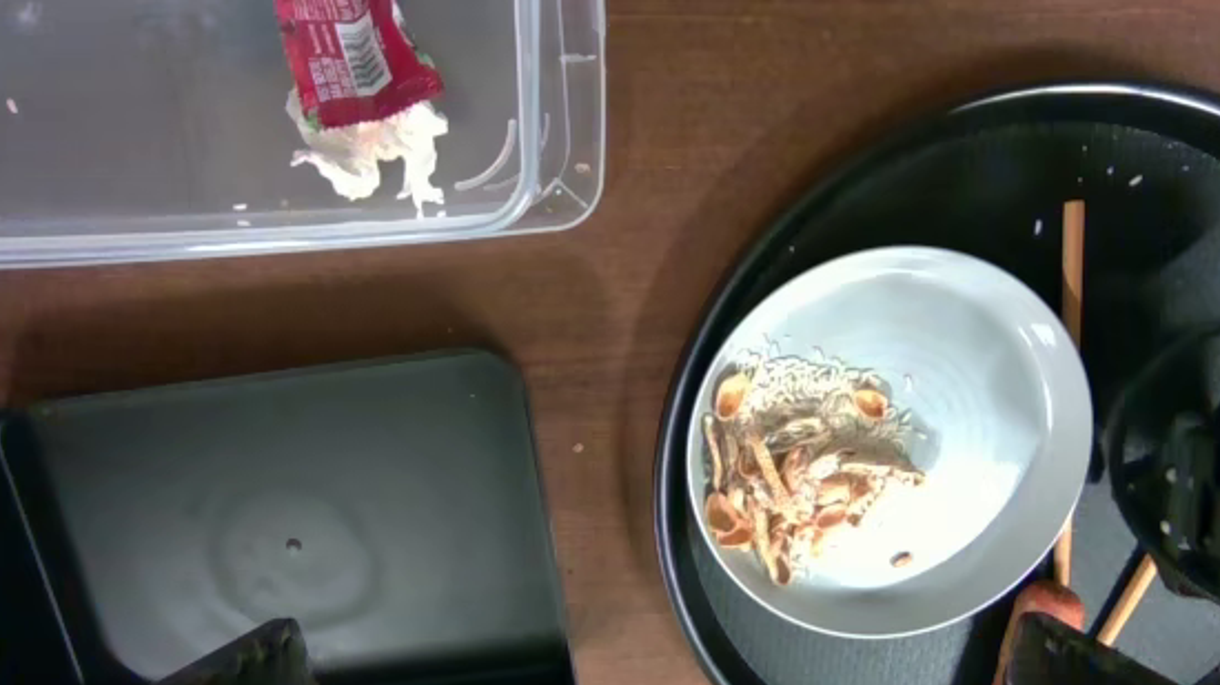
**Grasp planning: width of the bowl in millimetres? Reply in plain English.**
Approximately 186 millimetres.

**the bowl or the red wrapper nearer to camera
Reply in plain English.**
The closer one is the red wrapper.

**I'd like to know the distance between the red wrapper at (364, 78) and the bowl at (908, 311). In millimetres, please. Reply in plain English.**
About 244 millimetres apart.

